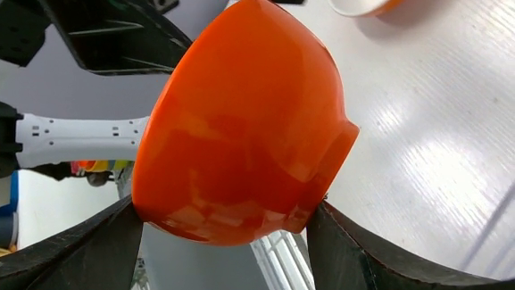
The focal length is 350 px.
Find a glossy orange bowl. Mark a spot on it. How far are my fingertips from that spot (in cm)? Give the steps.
Where the fingertips would meet: pixel (223, 202), depth ~ 14.9 cm
Glossy orange bowl: pixel (250, 136), depth ~ 11.1 cm
Ahead = object depth - fingertip depth = 11.1 - 14.9 = -3.8 cm
Right of the fingertips ~ 1.0 cm
Down from the fingertips ~ -2.6 cm
Distance = sqrt(ahead**2 + right**2 + down**2) = sqrt((-3.8)**2 + 1.0**2 + (-2.6)**2) = 4.7 cm
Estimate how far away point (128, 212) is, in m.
0.13
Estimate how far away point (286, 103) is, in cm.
11.4
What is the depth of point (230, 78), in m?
0.11
